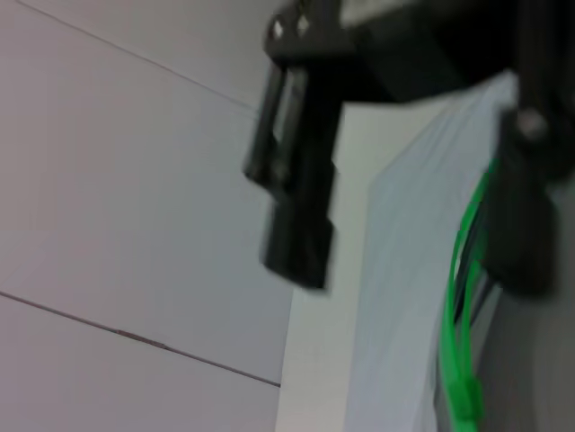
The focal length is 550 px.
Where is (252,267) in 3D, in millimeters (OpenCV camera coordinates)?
(-32, 55, 608)

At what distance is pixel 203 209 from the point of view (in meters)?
0.627

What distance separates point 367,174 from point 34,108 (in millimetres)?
372

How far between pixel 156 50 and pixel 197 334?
1.370 ft

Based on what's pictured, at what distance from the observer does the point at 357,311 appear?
1.403 ft

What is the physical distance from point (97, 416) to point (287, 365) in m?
0.177

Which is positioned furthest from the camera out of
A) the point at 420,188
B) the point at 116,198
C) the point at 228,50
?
the point at 228,50

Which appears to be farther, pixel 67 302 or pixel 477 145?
pixel 67 302

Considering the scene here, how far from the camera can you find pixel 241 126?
743 mm

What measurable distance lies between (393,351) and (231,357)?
22.4 cm

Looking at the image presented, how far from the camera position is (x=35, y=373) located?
450 mm

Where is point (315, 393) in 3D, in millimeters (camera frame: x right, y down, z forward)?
(28, 143, 447)

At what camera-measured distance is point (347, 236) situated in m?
0.511

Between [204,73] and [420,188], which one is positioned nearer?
[420,188]

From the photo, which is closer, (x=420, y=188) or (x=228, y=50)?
(x=420, y=188)

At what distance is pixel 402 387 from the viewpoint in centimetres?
32.3

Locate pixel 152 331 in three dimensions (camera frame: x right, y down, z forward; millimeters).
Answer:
(-121, 106, 514)

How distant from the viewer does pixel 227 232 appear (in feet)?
2.042

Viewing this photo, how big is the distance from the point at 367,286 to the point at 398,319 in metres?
0.068

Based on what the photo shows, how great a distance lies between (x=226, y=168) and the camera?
684 mm

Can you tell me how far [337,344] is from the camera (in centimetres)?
44.2

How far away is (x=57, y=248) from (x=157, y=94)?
0.267m

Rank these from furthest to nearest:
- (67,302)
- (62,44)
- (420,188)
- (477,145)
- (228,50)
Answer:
(228,50)
(62,44)
(67,302)
(420,188)
(477,145)
